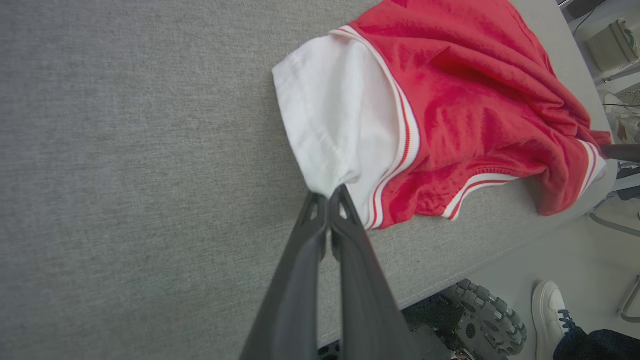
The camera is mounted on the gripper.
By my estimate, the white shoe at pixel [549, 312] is 697mm from the camera.
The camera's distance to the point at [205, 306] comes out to 128mm.
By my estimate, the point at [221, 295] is 131mm from the camera.
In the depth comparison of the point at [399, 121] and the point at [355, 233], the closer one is the point at [355, 233].
